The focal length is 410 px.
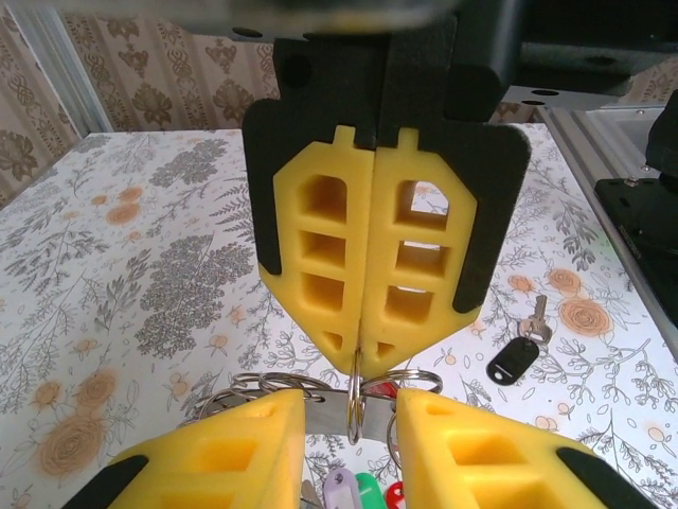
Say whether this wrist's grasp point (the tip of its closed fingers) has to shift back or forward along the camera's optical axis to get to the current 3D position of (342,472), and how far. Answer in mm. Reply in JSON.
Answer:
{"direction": "forward", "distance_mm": 167}

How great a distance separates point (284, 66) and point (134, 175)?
56.0cm

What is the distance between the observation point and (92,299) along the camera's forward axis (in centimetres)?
39.2

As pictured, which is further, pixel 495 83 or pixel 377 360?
pixel 377 360

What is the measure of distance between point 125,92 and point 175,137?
0.14m

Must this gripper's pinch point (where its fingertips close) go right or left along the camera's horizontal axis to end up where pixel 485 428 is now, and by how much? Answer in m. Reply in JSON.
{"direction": "right", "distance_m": 0.023}

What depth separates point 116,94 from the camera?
68.2cm

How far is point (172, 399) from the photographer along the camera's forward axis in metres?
0.31

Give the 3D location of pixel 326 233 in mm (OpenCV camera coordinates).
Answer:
(-3, -4, 85)

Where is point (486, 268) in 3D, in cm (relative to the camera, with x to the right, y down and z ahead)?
(2.8, 0.3, 8.1)

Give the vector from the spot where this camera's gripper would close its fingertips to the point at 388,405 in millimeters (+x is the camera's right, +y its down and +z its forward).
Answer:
(10, 5, 14)

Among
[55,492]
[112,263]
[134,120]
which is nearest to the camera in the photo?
[55,492]

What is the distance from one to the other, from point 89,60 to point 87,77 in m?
0.03

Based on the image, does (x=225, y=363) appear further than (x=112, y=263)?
No

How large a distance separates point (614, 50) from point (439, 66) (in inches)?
1.59

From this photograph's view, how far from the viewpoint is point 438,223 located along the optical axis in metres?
0.08

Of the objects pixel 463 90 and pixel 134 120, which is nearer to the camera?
pixel 463 90

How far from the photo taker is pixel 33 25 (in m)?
0.59

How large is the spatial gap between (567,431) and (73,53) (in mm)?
798

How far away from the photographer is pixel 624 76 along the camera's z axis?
94 millimetres

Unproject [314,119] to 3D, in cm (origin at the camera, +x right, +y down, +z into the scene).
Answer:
(-0.5, -2.5, 7.5)

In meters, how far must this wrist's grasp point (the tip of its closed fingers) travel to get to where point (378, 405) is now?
0.02

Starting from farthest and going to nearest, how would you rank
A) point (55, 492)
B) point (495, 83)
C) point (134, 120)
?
1. point (134, 120)
2. point (55, 492)
3. point (495, 83)

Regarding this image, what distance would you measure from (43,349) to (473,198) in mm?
406

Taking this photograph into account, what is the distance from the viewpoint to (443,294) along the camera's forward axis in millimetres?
86

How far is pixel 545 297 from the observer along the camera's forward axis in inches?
13.95

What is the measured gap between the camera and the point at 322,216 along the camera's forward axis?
8.5cm
